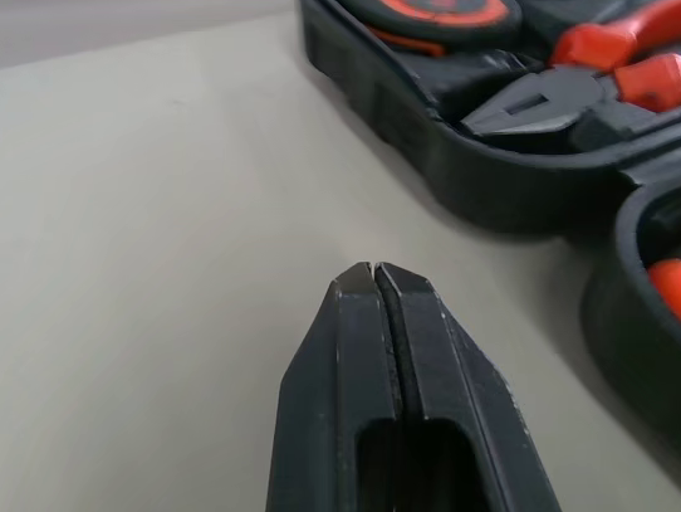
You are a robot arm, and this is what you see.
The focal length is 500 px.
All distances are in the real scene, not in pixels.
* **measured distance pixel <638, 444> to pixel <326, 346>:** 2.9 inches
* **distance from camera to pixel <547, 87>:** 5.5 inches
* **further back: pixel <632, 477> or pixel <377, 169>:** pixel <377, 169>
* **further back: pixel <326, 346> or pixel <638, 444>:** pixel <638, 444>
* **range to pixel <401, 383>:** 2.5 inches
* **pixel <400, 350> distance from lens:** 2.6 inches
